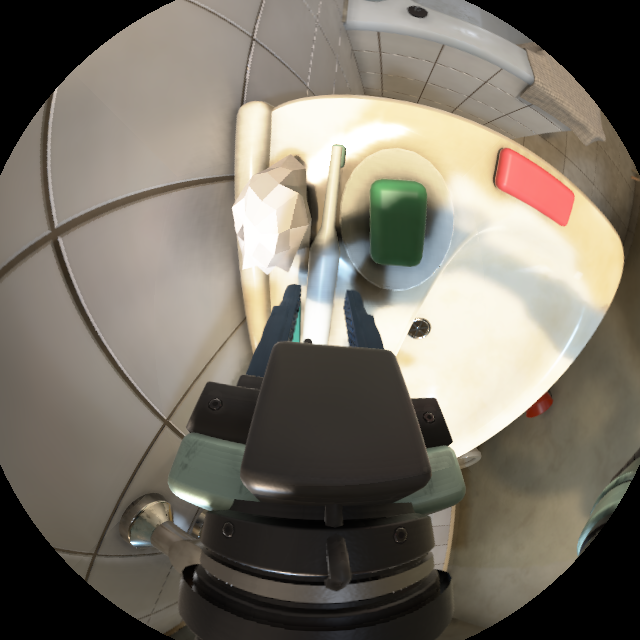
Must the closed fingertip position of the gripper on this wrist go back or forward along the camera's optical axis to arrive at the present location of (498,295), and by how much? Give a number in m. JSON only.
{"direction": "forward", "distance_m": 0.069}

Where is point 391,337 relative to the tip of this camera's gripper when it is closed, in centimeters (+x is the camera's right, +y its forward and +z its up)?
(7.1, 4.1, -3.7)

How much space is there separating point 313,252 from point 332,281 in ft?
0.091

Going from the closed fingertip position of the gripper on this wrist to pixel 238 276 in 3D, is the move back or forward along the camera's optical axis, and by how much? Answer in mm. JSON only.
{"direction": "forward", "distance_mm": 31}

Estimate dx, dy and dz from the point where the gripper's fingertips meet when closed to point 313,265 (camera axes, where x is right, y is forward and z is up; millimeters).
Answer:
(-7, -11, 23)

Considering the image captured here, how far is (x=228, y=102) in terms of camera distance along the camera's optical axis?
8.8 cm

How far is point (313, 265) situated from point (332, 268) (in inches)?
0.57

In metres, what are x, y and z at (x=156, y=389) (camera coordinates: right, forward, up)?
(-0.117, 0.115, -0.050)

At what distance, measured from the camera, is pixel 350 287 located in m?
0.187

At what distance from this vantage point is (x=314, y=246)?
15.1 cm

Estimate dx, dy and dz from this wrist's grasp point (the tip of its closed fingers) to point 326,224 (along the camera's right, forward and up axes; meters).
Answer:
(0.002, -0.027, 0.049)

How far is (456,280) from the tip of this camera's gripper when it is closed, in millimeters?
218

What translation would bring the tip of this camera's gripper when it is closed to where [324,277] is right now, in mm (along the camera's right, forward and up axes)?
(1, -8, 14)

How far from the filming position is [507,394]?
0.792ft

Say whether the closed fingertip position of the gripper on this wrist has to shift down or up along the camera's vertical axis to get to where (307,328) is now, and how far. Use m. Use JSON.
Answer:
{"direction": "down", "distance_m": 0.027}

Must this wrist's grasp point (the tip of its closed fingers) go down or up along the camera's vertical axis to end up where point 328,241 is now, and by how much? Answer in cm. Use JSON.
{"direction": "up", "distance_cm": 3.8}

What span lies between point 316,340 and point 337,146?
164 millimetres

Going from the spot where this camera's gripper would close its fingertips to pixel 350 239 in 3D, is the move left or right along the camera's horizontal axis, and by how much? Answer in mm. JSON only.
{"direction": "right", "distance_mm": 21}

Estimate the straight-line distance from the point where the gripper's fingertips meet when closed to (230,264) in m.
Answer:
0.092

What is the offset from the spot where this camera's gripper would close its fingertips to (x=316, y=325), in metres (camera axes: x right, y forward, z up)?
(-0.005, 0.022, -0.024)
